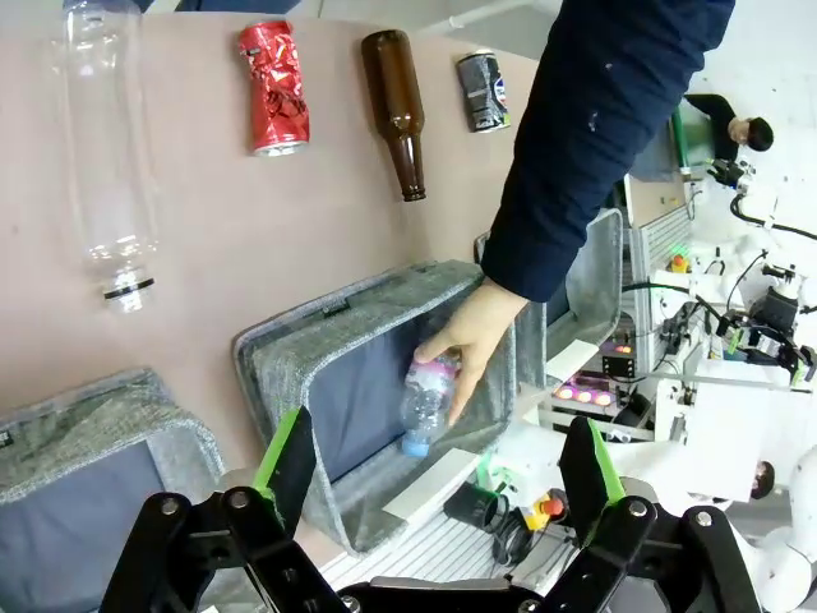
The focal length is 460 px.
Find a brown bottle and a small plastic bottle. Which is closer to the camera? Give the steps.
Brown bottle: at (387, 50), depth ≈ 44.8 cm
Small plastic bottle: at (429, 382), depth ≈ 50.5 cm
Depths: 44.8 < 50.5
Closer to the camera: brown bottle
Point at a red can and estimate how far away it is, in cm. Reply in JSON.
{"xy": [264, 44], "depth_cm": 35.0}
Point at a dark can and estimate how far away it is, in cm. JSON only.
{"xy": [478, 69], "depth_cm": 55.4}
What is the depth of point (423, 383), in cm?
50.7
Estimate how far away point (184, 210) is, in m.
0.359
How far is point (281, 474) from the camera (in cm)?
11.2
